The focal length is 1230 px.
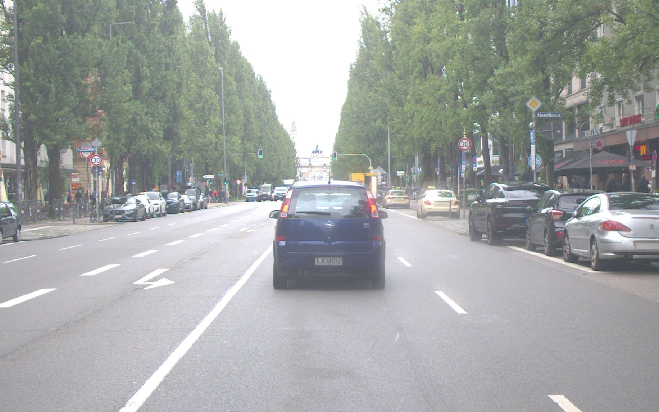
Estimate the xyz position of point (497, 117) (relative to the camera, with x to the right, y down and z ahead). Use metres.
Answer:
(8.55, -4.48, 62.69)

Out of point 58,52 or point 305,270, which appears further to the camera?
point 58,52

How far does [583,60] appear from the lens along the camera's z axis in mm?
35982

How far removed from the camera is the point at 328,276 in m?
18.2

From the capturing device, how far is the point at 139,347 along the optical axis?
11.6 metres

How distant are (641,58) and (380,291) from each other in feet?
64.8

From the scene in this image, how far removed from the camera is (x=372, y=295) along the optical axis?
17.4 m

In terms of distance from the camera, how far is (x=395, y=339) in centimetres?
1244

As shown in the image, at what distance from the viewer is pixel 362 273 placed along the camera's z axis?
17892 millimetres

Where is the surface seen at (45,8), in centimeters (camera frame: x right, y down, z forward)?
(-1493, -1031, 6479)

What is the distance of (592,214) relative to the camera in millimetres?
24152

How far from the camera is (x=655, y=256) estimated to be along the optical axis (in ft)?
69.9

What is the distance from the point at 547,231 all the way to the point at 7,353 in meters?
19.0

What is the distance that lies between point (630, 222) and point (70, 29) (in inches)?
2003

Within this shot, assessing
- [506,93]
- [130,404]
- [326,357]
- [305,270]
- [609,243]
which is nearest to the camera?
[130,404]

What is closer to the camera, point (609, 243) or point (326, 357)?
point (326, 357)

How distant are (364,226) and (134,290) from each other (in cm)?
358

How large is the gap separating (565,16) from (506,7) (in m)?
25.8

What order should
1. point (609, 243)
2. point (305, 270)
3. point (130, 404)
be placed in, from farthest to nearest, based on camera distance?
point (609, 243) → point (305, 270) → point (130, 404)

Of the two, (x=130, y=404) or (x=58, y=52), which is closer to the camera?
(x=130, y=404)

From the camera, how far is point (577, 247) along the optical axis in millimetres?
24657

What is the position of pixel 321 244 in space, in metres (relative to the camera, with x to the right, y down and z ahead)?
(-0.12, 0.54, 17.41)

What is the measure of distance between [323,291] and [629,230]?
645cm
